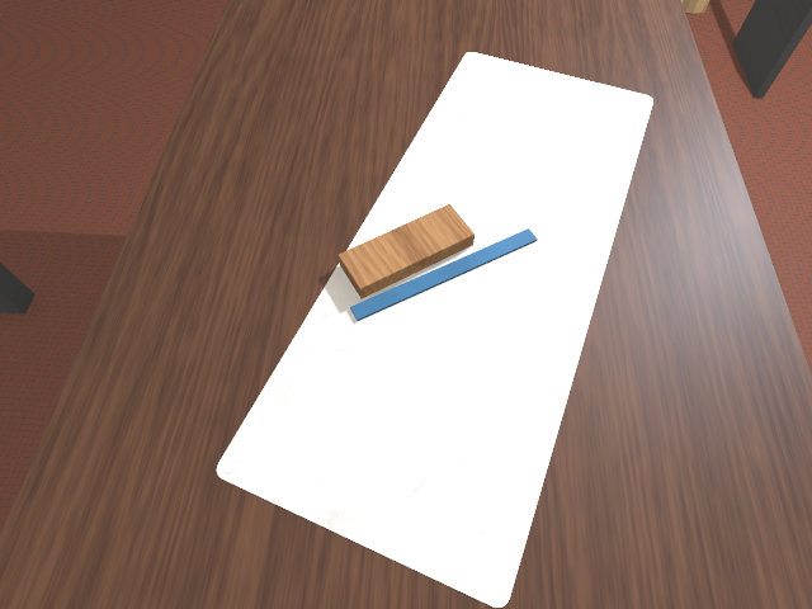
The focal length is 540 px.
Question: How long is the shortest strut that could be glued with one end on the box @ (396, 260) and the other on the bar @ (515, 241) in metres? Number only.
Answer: 0.005

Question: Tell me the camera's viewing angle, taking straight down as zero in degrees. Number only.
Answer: 31

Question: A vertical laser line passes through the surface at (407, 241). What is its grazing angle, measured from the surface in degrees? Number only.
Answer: 90

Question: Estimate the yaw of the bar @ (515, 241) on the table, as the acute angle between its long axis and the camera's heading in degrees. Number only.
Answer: 63

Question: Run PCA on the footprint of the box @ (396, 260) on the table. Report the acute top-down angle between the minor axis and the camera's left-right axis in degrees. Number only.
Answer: 61

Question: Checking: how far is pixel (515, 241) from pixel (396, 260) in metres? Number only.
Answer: 0.145

